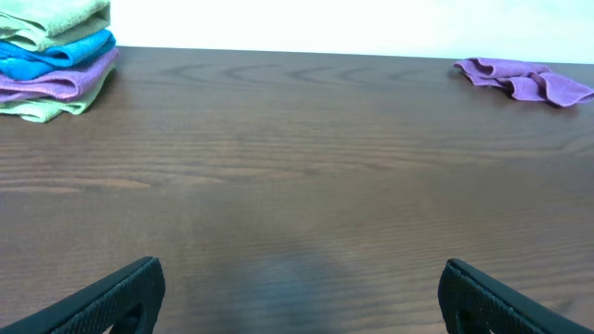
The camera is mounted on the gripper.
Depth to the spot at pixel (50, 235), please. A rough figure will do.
25 centimetres
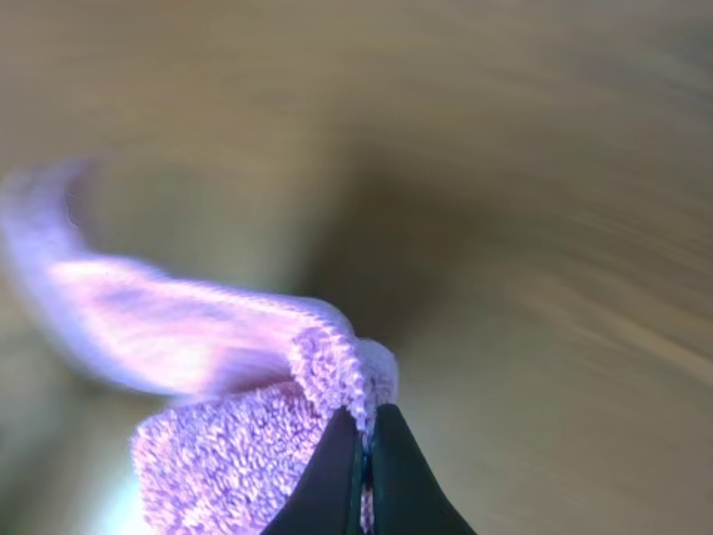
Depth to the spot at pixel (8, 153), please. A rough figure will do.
44 centimetres
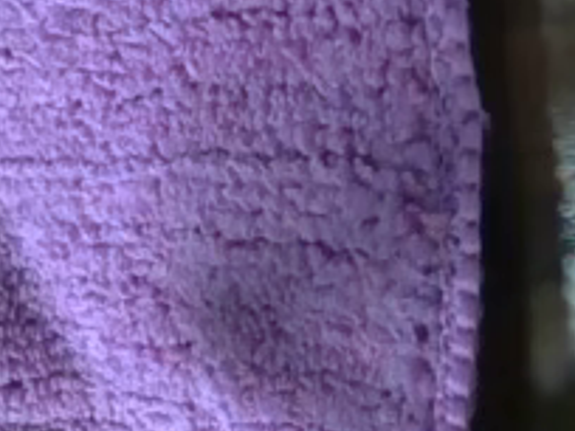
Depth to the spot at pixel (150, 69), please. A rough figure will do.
9 centimetres
